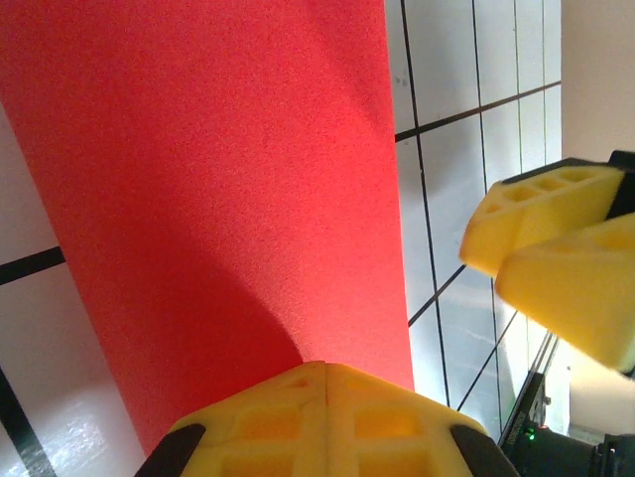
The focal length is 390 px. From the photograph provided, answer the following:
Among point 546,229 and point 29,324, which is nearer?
point 29,324

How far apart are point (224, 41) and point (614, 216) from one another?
0.150m

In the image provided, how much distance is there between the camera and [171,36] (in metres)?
0.104

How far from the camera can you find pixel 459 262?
26.9 cm

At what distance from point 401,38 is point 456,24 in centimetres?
7.5

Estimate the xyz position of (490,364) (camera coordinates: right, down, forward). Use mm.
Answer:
(149, 105, 333)

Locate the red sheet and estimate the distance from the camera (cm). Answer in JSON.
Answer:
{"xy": [229, 179], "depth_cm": 12.1}

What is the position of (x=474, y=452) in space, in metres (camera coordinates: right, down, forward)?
(0.023, 0.031, 0.057)

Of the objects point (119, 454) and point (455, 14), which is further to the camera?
point (455, 14)

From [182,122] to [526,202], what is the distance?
4.58 inches

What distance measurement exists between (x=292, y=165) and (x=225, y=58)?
0.041 metres

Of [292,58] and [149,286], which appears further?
[292,58]

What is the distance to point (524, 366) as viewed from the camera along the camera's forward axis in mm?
424

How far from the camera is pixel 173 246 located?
108 millimetres

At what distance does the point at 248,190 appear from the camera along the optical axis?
12.7cm

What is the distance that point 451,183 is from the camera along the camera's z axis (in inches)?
9.89

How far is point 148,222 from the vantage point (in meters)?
0.103

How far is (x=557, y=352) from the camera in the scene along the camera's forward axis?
22.06 inches
